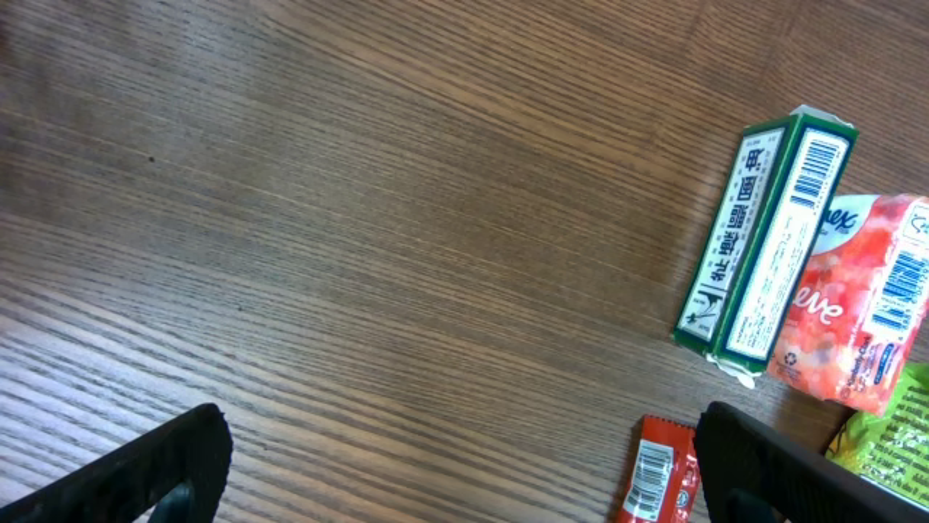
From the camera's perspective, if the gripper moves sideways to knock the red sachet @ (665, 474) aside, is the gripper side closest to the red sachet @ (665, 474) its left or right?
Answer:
right
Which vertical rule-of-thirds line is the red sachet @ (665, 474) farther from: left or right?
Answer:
left
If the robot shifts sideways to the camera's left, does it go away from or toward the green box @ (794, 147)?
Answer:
away from
